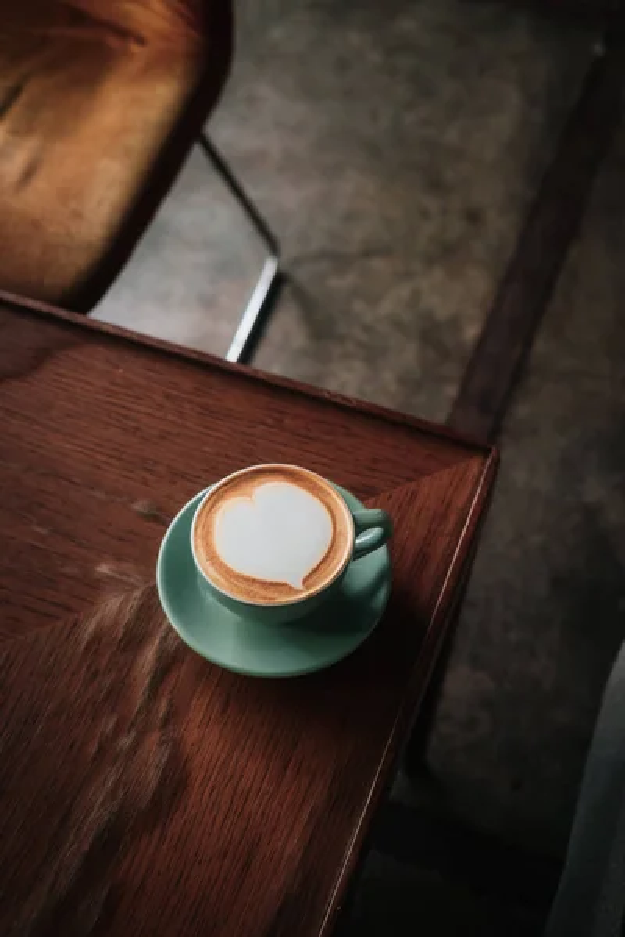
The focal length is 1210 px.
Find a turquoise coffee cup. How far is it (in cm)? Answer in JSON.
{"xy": [294, 606], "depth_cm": 69.9}
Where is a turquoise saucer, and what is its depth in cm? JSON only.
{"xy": [269, 639], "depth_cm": 73.5}
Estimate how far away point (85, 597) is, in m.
0.784
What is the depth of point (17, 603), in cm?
78.6
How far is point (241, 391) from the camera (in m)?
0.859
